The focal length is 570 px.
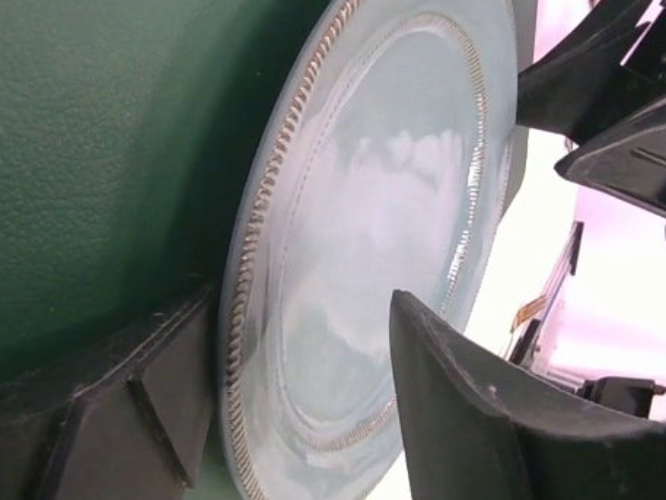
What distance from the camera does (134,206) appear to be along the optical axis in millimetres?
122

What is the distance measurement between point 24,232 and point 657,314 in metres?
0.922

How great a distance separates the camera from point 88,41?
102mm

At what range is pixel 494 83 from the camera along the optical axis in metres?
0.262

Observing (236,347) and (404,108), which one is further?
(404,108)

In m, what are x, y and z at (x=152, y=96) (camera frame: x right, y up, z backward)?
(-0.039, 0.033, -0.118)

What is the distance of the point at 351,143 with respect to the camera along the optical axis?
0.181 metres

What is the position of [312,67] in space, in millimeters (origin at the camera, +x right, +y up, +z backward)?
(-5, 42, -129)

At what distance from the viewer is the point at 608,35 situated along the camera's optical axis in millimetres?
306

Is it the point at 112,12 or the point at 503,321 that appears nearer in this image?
the point at 112,12

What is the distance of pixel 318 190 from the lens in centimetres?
17.0

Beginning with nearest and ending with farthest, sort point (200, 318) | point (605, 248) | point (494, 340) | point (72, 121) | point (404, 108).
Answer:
point (72, 121) → point (200, 318) → point (404, 108) → point (494, 340) → point (605, 248)

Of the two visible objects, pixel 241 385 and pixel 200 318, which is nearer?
pixel 200 318

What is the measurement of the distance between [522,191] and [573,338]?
60.9 centimetres

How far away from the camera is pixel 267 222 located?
13.5cm

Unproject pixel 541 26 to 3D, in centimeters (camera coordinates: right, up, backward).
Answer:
(13.5, 14.5, -36.5)

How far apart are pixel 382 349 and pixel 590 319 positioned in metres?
0.776

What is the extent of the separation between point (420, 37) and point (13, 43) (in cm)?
13.9

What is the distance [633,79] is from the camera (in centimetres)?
31.8

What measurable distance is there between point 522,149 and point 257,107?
29.6 centimetres

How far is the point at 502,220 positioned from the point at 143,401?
1.163 ft

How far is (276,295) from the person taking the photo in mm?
163

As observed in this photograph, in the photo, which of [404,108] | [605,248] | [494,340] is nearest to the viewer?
[404,108]
